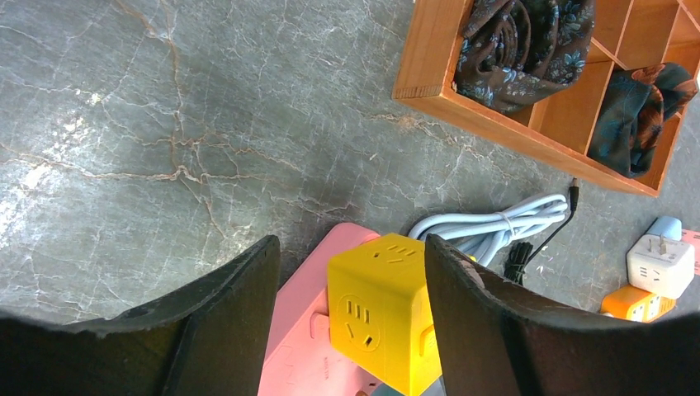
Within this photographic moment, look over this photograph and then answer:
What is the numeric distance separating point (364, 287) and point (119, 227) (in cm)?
12.7

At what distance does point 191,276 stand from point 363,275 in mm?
99

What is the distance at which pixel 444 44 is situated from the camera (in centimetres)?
20.8

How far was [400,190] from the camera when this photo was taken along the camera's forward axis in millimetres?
265

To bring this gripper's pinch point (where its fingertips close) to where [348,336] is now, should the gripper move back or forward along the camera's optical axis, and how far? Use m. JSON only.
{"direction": "forward", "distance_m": 0.044}

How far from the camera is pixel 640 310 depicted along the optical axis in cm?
47.4

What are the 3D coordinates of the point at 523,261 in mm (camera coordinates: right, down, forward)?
(163, 60, 344)

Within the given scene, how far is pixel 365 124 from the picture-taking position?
23.9 centimetres

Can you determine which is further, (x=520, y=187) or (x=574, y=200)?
(x=574, y=200)

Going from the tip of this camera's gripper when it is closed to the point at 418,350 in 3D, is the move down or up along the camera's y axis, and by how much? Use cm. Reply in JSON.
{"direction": "down", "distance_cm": 5.1}

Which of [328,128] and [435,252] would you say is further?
[328,128]

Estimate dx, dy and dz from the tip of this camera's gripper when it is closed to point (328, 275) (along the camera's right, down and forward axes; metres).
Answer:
(-0.013, 0.023, 0.048)

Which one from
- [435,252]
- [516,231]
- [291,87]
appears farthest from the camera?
[516,231]

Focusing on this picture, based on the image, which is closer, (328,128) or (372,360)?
(372,360)

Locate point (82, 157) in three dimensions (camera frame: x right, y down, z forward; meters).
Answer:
(-0.127, -0.020, 0.165)

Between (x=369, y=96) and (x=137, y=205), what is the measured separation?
150 mm

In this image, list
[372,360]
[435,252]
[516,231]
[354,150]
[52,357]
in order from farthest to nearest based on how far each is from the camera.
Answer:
[516,231] > [354,150] > [372,360] > [435,252] > [52,357]

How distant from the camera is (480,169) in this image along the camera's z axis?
30.4 centimetres

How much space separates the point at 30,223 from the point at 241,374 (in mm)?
136

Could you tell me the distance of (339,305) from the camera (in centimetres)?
19.4

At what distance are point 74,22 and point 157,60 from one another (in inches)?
1.30

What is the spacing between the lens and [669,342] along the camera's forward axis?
0.038 meters

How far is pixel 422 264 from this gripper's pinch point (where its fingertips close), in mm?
49

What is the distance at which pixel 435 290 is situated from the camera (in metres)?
0.127

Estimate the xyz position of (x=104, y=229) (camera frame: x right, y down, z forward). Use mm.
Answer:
(-124, 15, 175)

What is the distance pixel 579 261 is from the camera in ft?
1.394

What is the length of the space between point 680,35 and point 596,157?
0.208 metres
